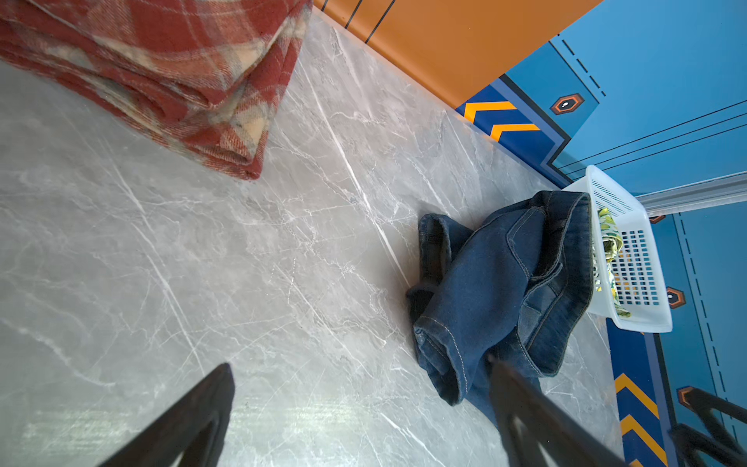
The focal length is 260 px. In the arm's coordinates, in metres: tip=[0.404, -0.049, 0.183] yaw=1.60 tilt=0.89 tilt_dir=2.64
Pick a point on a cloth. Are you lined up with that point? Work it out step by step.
Cloth: pixel (185, 67)
Spot straight below the gripper: (260, 336)
Error right in the picture ≈ -0.083 m
Error up in the picture ≈ 0.188 m
Picture right, in the arm's axes = (cos(yaw), sin(yaw)) = (cos(1.60), sin(1.60)) = (-0.029, 1.000)
Picture up, in the arm's axes = (-sin(yaw), cos(yaw)) = (-1.000, -0.029)
Move = error right × picture right + error up × picture up = -0.083 × (-0.029, 1.000) + 0.188 × (-1.000, -0.029) = (-0.186, -0.088) m
Target = tip + move = (0.404, -0.049) + (-0.186, -0.088) = (0.218, -0.137) m
Length of the move = √((-0.186)² + (-0.088)²) = 0.206 m
Lined up (within 0.02 m)? 0.206 ≥ 0.02, so no
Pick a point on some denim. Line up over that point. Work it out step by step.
Denim: pixel (499, 299)
Spot straight below the gripper: (260, 336)
Error right in the picture ≈ 0.245 m
Error up in the picture ≈ 0.031 m
Picture right, in the arm's axes = (cos(yaw), sin(yaw)) = (cos(1.60), sin(1.60)) = (-0.029, 1.000)
Picture up, in the arm's axes = (-sin(yaw), cos(yaw)) = (-1.000, -0.029)
Move = error right × picture right + error up × picture up = 0.245 × (-0.029, 1.000) + 0.031 × (-1.000, -0.029) = (-0.038, 0.244) m
Target = tip + move = (0.404, -0.049) + (-0.038, 0.244) = (0.366, 0.195) m
Length of the move = √((-0.038)² + 0.244²) = 0.247 m
Lined up before the move (within 0.02 m)? 0.247 ≥ 0.02, so no
